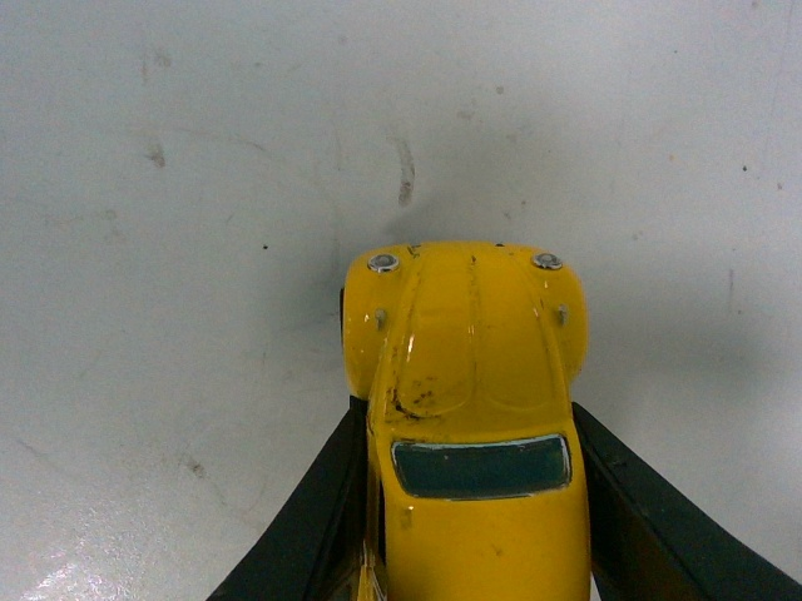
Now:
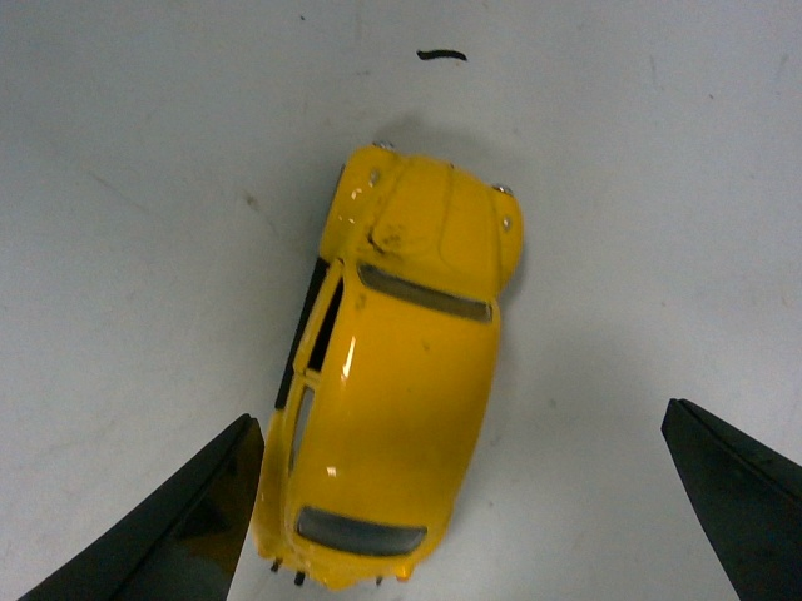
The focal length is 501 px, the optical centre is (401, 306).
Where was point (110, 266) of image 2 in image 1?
[29, 544]
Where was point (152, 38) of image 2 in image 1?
[78, 285]
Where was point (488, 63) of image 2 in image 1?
hidden
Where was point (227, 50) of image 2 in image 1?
[166, 297]
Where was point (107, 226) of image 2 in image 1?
[25, 501]
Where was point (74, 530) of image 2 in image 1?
out of view
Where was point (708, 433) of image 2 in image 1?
on the gripper
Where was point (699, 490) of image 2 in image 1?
on the gripper
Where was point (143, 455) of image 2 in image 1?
out of view
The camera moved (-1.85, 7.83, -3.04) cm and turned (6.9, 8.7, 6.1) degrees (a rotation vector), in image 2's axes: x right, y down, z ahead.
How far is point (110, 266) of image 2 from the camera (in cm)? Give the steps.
Match in image 1: (29, 544)
Lens distortion: small
Without the rotation = (29, 544) rotated by (-6.9, -8.7, -6.1) degrees = (-105, 718)
Shift in y = 718 - 266 = 452 px
Pixels from centre = 718 - 306 = 412 px
Depth = (focal length * move down - pixels from centre * move ahead) / shift = (501 * 7.83 - 412 * (-3.04)) / 452 = (3922.83 - (-1252.48)) / 452 = 5175.31 / 452 = 11.4 cm
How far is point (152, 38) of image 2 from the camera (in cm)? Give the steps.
Match in image 1: (78, 285)
Lens distortion: small
Without the rotation = (78, 285) rotated by (-6.9, -8.7, -6.1) degrees = (-42, 390)
Shift in y = 390 - 38 = 352 px
Pixels from centre = 390 - 306 = 84 px
Depth = (focal length * move down - pixels from centre * move ahead) / shift = (501 * 7.83 - 84 * (-3.04)) / 352 = (3922.83 - (-255.36)) / 352 = 4178.19 / 352 = 11.9 cm
